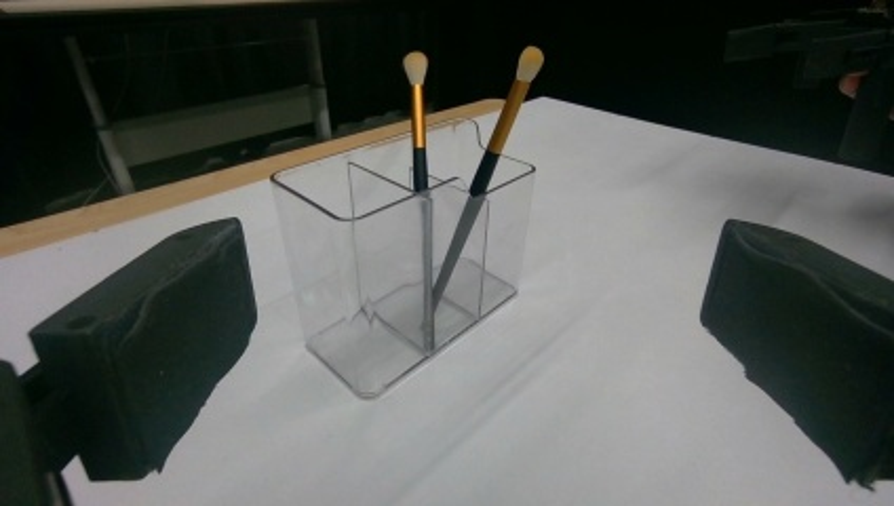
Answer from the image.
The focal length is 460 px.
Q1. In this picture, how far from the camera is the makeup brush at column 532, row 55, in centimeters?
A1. 19.7 cm

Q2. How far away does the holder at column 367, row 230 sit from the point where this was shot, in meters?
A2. 0.176 m

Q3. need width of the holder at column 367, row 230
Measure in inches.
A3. 5.1 in

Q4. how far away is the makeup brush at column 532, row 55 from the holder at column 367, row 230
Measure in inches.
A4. 4.1 in

